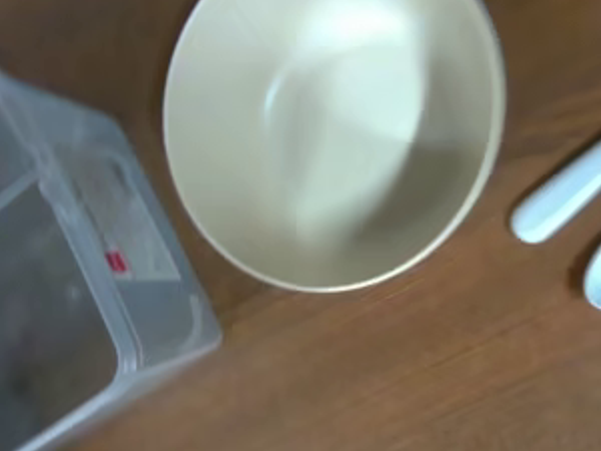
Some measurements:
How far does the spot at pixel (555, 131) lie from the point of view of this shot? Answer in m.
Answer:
0.323
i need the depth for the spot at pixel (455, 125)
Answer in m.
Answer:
0.340
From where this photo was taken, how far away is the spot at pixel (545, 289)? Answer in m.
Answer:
0.322
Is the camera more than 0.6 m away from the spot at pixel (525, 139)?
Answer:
no
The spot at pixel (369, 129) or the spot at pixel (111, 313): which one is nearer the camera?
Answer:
spot at pixel (111, 313)
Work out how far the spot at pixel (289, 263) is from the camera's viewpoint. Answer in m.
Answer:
0.341
